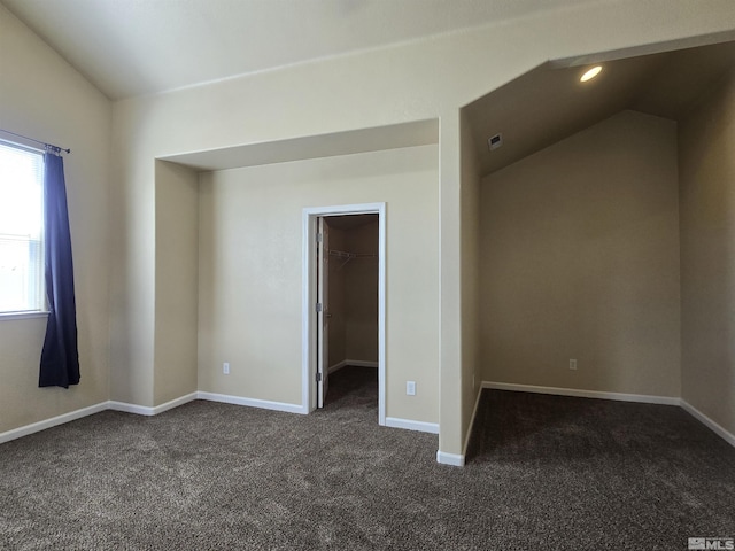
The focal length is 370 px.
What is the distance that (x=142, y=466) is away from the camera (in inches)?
106

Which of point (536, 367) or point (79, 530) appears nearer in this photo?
point (79, 530)

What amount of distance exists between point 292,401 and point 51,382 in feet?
7.11

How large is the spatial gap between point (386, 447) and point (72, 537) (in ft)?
6.55

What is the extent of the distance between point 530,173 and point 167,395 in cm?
486

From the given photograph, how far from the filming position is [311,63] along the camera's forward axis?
3137 mm

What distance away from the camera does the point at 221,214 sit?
4160mm

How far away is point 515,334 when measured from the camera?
471 cm

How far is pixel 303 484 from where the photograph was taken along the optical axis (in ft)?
8.02

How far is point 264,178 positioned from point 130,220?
145cm

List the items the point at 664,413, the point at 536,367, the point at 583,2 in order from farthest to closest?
the point at 536,367
the point at 664,413
the point at 583,2

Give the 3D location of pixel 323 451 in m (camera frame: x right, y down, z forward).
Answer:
(-0.35, 1.38, 2.93)

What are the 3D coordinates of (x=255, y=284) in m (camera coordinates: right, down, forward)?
(-1.21, 0.09, 4.03)

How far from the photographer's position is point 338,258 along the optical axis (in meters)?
5.81

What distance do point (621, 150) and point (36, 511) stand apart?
19.7 ft

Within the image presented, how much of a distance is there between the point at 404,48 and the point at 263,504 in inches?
130

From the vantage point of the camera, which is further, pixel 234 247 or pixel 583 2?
pixel 234 247

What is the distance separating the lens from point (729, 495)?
7.70 ft

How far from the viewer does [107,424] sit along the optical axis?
11.5 feet

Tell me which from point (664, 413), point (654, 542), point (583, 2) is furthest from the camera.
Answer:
point (664, 413)

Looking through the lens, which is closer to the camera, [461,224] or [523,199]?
[461,224]

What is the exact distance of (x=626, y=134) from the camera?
14.1 ft

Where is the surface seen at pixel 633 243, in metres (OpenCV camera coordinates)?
(3.02, -0.36, 4.25)
